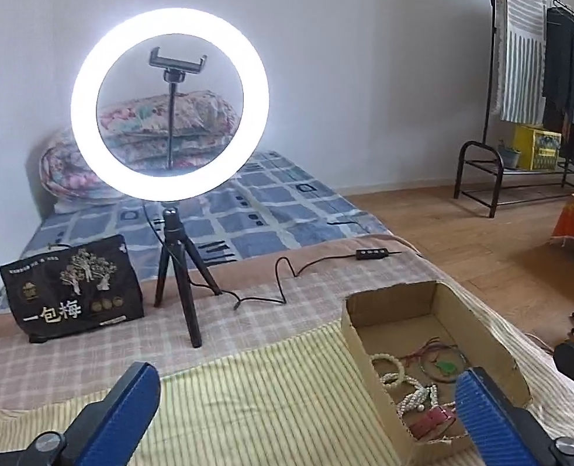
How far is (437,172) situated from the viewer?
86.03 inches

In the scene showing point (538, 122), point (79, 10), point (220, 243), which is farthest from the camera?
point (538, 122)

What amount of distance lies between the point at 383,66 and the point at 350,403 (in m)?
1.842

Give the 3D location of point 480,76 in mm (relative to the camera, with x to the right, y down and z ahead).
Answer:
(1251, -1071, 1978)

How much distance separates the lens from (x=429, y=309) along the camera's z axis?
0.538 metres

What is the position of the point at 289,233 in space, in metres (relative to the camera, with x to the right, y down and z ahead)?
(0.006, 0.000, 0.884)

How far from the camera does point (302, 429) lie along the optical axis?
36.7 cm

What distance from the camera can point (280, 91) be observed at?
5.528 feet

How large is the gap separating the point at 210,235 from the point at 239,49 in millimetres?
558

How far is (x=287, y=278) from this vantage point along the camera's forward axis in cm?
66.7

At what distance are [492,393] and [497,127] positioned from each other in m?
2.416

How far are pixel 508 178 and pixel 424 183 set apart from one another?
0.675 m

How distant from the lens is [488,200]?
76.98 inches

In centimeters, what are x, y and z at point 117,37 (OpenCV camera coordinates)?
(-20.0, -23.5, 34.8)

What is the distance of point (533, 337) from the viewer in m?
0.889

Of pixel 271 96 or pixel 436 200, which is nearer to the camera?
pixel 271 96

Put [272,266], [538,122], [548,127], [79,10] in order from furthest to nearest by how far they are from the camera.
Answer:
1. [548,127]
2. [538,122]
3. [79,10]
4. [272,266]

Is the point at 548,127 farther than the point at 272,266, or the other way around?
the point at 548,127

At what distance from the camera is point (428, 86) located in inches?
75.06

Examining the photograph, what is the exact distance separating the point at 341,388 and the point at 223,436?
160 millimetres

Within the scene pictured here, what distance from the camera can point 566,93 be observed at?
1598 mm

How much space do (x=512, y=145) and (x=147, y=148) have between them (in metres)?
2.075

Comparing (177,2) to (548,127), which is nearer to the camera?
(177,2)
